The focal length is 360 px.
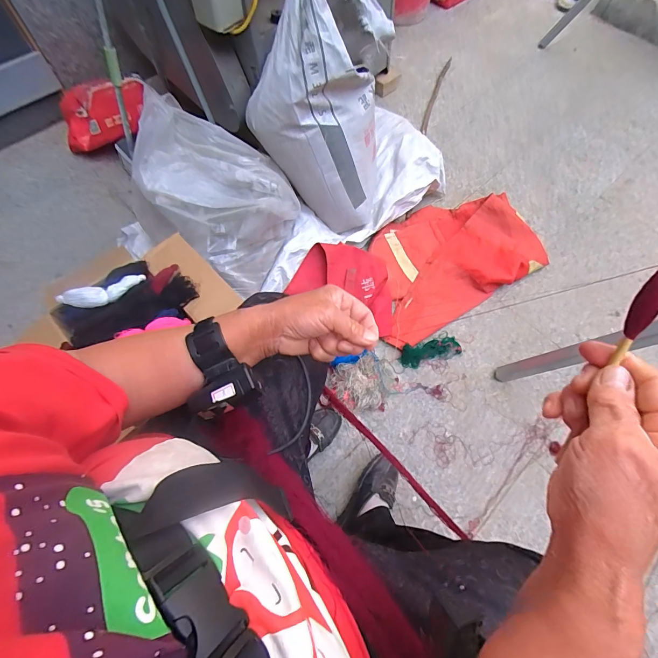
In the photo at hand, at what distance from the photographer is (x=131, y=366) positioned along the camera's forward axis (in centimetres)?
33.9

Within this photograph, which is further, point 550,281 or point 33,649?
point 550,281

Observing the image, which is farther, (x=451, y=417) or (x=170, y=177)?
(x=451, y=417)

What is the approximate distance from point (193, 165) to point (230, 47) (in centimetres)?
31.6

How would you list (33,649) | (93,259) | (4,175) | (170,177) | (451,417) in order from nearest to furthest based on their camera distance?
1. (33,649)
2. (170,177)
3. (451,417)
4. (93,259)
5. (4,175)

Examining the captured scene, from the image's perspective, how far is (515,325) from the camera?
1.005m

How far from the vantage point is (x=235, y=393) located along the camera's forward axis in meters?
0.338

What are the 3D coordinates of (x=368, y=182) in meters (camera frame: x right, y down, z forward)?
(0.107, -0.398, 0.963)

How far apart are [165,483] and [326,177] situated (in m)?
0.832

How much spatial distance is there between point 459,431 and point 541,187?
3.057 feet

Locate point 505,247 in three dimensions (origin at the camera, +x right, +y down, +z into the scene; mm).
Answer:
(514, -237, 1032)

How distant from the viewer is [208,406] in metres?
0.341

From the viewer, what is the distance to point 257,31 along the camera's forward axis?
0.856 metres

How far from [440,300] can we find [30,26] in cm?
139.4

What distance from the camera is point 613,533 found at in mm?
181

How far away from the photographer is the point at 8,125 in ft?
3.483

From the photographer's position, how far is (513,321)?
100.8 centimetres

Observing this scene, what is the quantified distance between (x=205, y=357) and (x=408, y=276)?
788 mm

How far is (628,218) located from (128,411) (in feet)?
5.069

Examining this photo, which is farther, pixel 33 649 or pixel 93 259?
pixel 93 259

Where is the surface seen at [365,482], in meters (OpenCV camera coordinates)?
(0.077, 0.322, 0.746)

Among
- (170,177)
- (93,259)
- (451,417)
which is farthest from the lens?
(93,259)

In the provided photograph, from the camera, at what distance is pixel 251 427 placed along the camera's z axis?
410mm
